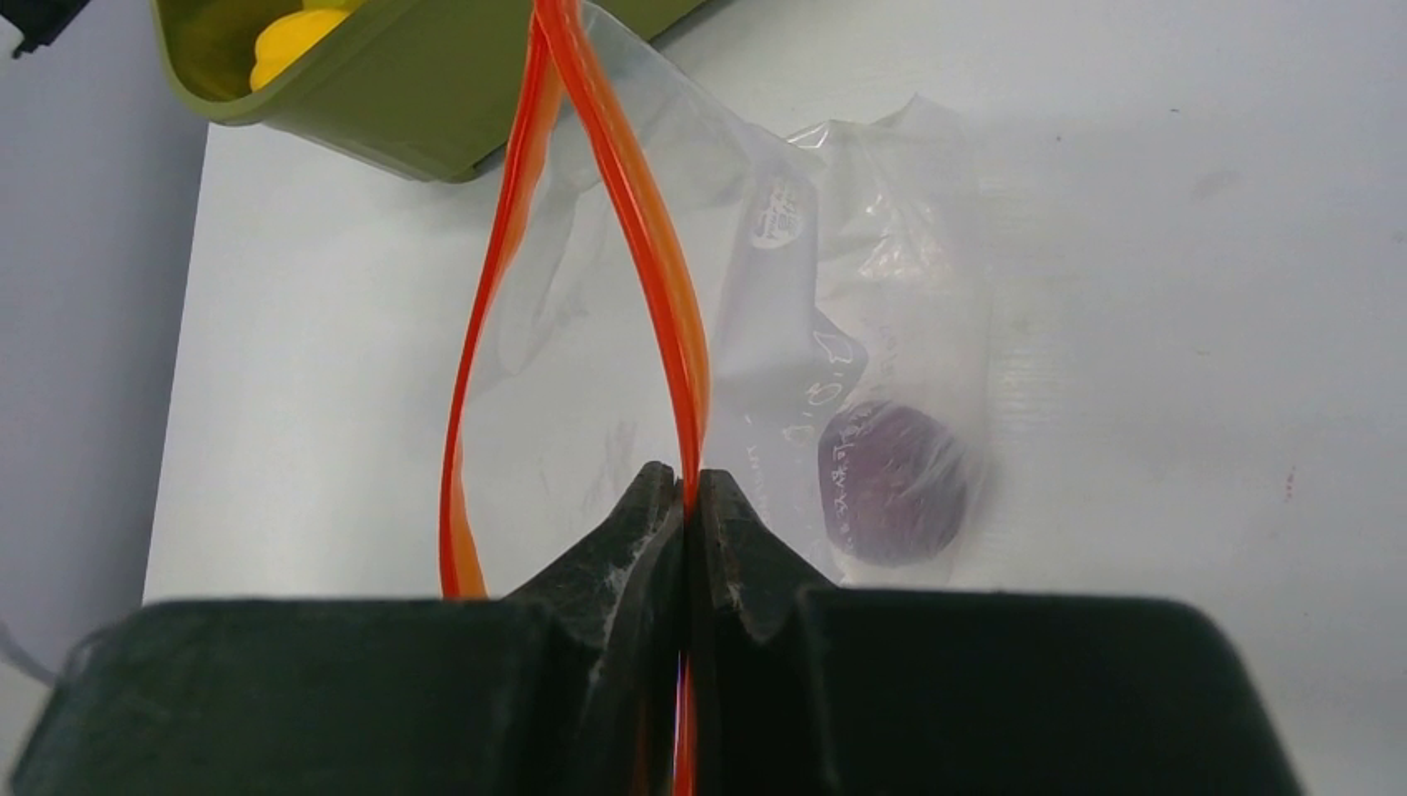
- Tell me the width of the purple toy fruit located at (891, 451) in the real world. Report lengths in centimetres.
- 7.3 centimetres
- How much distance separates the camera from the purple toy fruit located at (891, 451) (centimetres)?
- 36.4 centimetres
